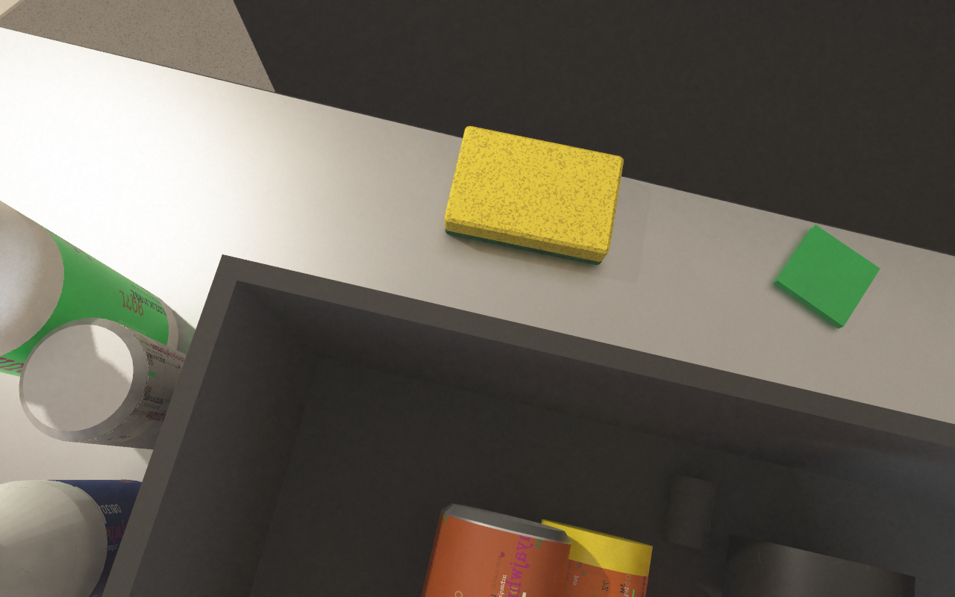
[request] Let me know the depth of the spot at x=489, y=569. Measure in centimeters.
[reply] 29.6 cm
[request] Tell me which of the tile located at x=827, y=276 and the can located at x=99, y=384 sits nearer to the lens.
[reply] the can
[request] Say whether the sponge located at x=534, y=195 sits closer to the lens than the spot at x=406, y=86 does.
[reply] yes
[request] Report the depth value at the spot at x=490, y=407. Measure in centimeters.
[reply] 41.3 cm
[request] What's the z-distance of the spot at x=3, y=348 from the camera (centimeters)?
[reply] 28.2 cm
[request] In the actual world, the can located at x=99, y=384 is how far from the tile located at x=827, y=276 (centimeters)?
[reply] 42.4 cm
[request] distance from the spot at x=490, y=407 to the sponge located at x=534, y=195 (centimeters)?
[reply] 13.6 cm
